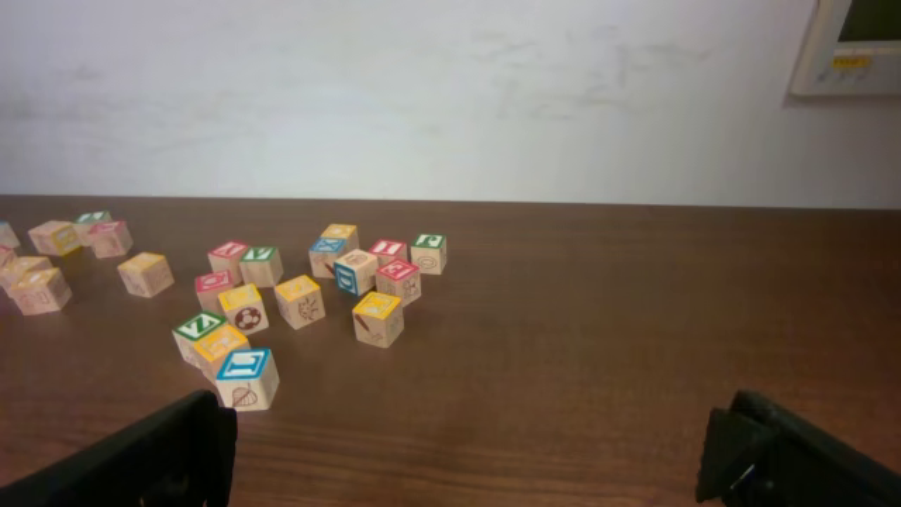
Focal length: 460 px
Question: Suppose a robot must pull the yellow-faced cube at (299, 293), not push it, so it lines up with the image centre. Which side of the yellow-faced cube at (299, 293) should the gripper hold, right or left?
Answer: right

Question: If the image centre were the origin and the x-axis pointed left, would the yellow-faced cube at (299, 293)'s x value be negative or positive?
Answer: positive

